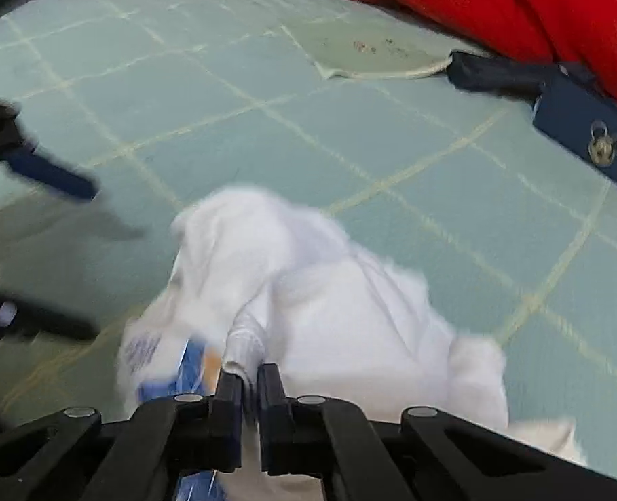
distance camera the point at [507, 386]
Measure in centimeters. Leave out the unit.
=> 29.9
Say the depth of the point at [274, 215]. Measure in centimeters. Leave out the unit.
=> 23.6
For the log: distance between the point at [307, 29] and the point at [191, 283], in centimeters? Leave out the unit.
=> 55.2
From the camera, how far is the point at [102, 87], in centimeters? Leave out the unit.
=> 47.9
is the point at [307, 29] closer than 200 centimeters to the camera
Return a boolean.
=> true
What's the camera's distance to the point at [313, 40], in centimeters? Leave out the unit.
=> 64.1
